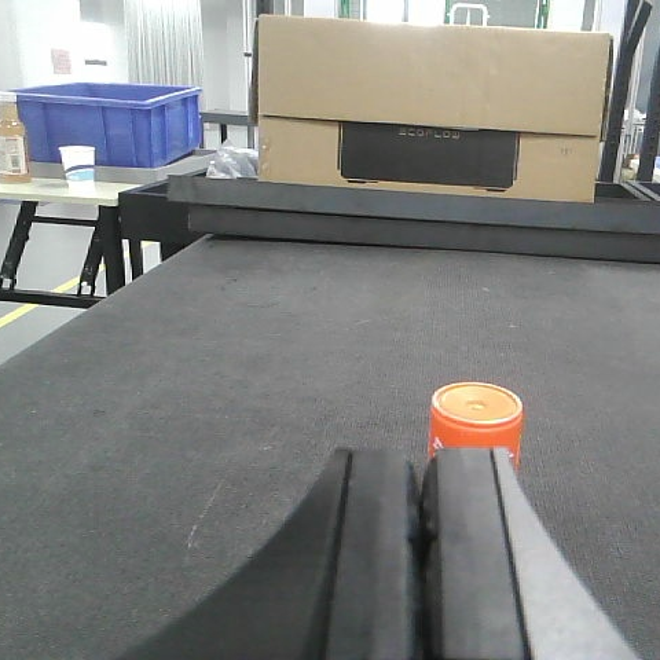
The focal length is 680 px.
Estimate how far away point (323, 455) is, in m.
0.427
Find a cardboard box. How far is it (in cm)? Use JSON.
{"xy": [431, 112], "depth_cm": 88.2}
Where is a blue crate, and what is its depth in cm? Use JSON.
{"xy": [109, 123], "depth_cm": 140.9}
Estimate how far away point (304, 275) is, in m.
0.792
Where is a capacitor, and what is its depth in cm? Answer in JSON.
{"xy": [477, 420], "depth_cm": 32.4}
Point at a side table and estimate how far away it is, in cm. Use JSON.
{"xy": [39, 186], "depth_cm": 135.4}
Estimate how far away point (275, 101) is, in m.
0.893
